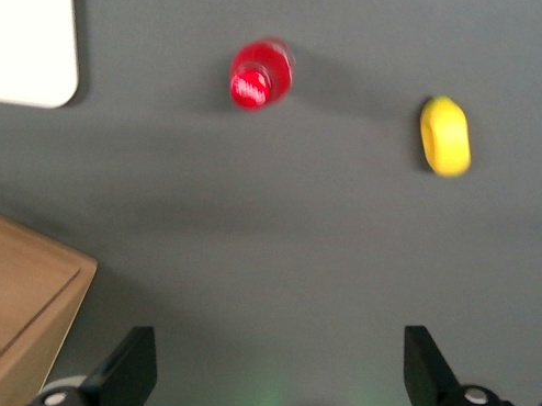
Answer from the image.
The camera sees the spot at x=538, y=247 at a depth of 0.51 m.
Seen from the camera, of the spot at x=388, y=325 and the spot at x=260, y=115 the further one is the spot at x=388, y=325.
The spot at x=260, y=38 is at a depth of 0.43 m.
Measured from the camera, the spot at x=279, y=399 is 0.64 m away.
The scene depth at the spot at x=257, y=295 is 0.56 m.
The 3D distance between the spot at x=260, y=38 and the spot at x=538, y=247 comes to 0.42 m.
